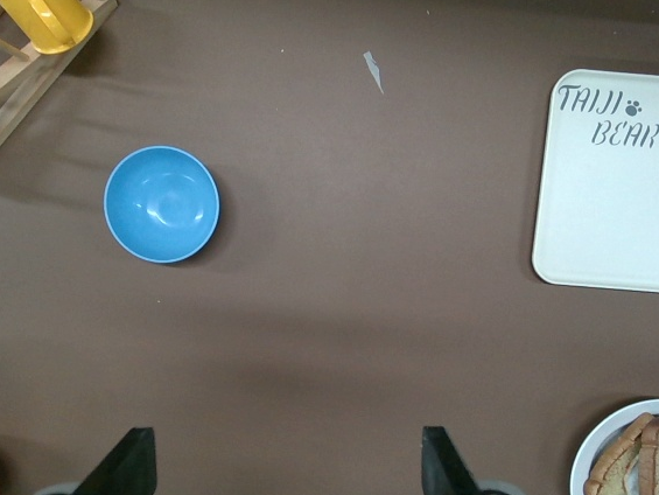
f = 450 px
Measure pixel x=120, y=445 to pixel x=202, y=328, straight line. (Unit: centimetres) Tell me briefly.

It's about 45.6 centimeters.

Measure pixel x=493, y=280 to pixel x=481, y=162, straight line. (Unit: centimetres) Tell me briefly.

It's about 15.0 centimeters.

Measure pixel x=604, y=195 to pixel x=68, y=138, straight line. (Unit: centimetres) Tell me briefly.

It's about 68.0 centimeters.

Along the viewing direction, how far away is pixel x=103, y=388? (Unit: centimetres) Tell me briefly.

It's about 57.4 centimeters away.

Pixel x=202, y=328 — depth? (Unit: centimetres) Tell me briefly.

I'd estimate 57.4 centimeters.

